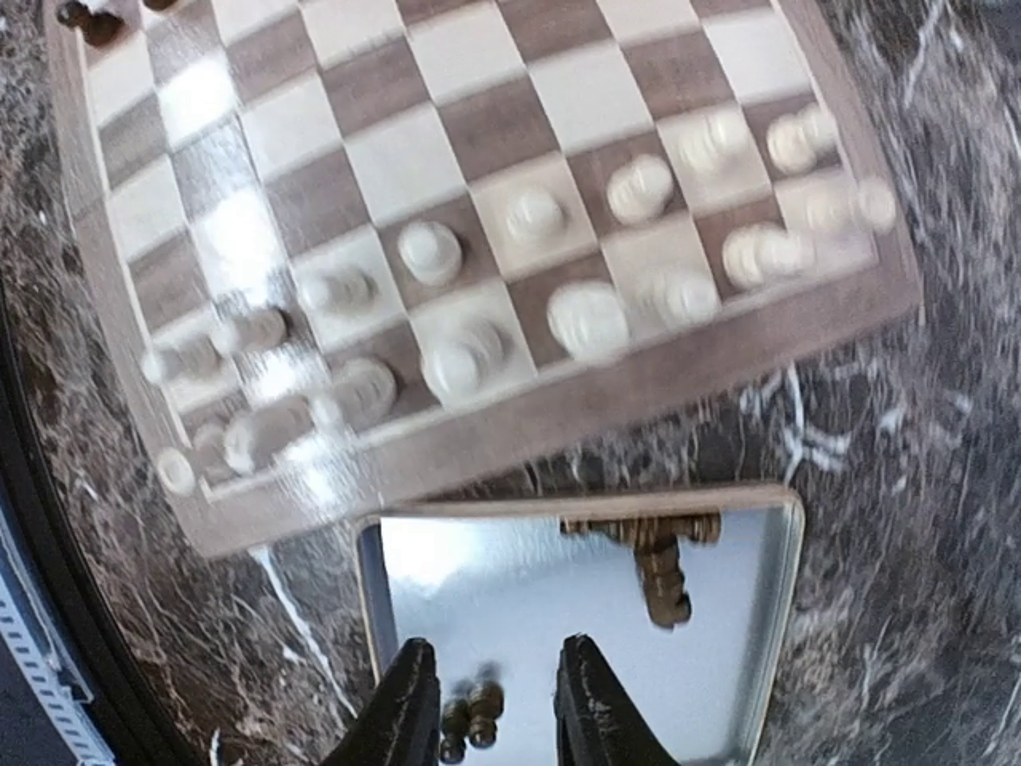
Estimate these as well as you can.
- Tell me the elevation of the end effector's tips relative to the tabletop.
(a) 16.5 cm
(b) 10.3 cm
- b
